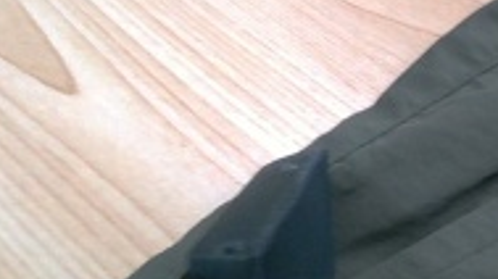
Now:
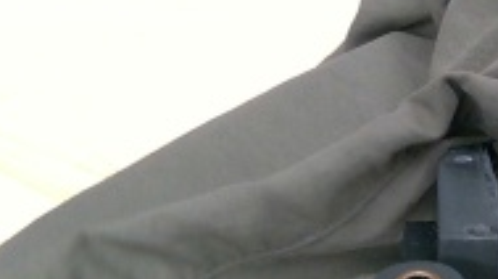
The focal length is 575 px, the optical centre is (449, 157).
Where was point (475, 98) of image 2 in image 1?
moved
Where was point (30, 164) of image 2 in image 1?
out of view
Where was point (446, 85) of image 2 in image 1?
moved
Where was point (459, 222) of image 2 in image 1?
moved
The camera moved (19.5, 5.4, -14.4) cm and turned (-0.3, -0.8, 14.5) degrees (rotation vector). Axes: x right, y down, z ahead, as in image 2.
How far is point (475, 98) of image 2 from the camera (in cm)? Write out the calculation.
Match in image 1: it moved, so can't triangulate
Depth: about 10.5 cm
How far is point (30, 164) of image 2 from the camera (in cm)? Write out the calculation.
Match in image 1: out of view, so can't triangulate
Depth: about 23.0 cm
